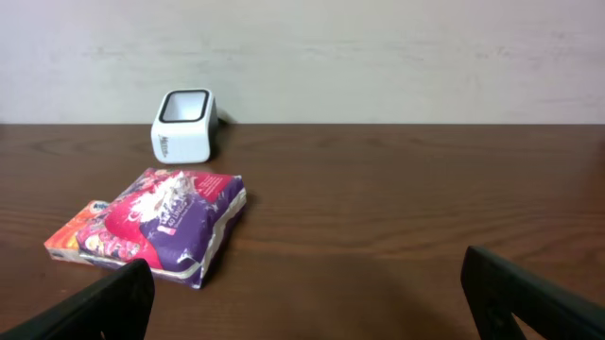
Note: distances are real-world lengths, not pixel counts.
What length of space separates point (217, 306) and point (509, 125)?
599mm

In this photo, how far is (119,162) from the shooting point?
49.4 cm

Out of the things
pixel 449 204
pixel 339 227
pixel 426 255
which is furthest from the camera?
pixel 449 204

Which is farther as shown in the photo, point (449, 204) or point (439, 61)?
point (439, 61)

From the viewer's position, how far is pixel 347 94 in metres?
0.565

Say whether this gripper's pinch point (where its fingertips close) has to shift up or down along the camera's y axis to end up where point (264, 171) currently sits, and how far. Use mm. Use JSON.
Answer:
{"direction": "up", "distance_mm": 31}

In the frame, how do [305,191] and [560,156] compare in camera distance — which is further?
[560,156]

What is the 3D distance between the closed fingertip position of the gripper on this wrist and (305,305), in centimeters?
19.4

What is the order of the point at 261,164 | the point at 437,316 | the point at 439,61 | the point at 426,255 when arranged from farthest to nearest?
the point at 439,61
the point at 261,164
the point at 426,255
the point at 437,316

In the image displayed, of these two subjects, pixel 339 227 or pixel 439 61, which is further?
pixel 439 61

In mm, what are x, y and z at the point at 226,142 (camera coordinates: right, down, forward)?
(-131, -48, 550)

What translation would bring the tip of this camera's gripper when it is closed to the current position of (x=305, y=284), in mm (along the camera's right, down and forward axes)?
(6, 74, 193)

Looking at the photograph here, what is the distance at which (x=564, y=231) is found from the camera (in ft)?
1.116

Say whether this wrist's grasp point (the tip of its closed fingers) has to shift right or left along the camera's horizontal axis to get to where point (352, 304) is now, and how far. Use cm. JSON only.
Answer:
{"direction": "right", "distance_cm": 4.6}

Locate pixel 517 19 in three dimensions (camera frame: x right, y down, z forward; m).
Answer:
(0.347, -0.238, 0.483)

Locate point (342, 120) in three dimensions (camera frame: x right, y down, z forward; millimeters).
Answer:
(83, -93, 593)

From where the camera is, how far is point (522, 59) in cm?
51.3

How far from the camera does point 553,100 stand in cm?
54.5

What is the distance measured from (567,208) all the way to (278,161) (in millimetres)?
386

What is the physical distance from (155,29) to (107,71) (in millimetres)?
135

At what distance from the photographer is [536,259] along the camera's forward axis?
1.010 ft

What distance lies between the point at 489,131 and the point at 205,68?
53.3 centimetres

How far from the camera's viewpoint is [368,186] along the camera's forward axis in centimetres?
42.2

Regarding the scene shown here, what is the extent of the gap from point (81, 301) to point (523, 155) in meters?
0.588

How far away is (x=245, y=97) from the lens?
0.583m

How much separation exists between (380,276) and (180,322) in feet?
0.605

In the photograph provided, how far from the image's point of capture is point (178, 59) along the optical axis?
55.4cm
